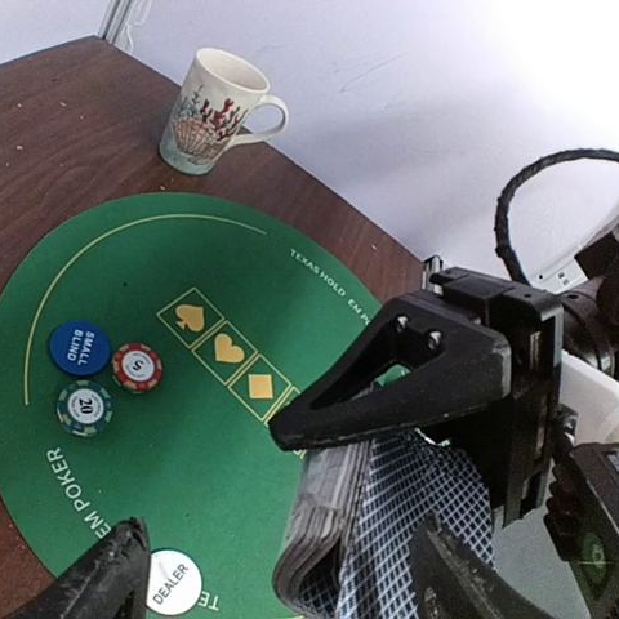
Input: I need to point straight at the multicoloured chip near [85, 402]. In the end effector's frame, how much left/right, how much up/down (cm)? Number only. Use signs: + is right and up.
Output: [-14.1, -8.7]
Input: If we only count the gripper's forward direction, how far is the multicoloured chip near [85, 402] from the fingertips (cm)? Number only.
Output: 17.2
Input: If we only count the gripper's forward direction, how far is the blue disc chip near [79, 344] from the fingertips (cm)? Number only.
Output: 21.6
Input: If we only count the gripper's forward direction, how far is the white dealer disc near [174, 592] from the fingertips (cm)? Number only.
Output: 9.0
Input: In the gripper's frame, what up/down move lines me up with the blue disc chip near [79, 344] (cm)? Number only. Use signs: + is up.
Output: -6.3
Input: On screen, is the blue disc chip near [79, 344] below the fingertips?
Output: no
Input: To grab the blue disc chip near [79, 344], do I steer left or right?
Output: left
